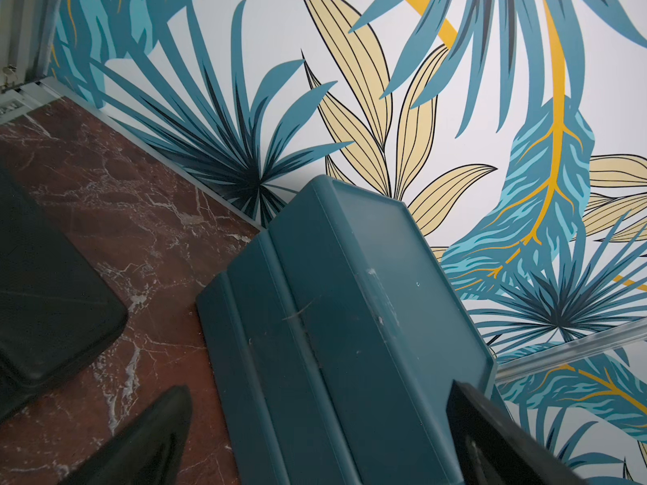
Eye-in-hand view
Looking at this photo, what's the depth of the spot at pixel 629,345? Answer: 69.2 cm
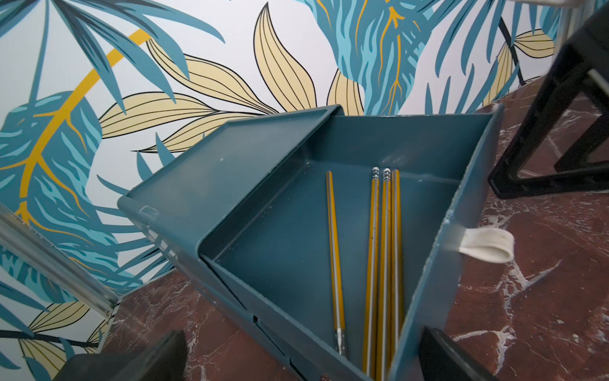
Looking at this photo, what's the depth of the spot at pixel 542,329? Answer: 24.0 cm
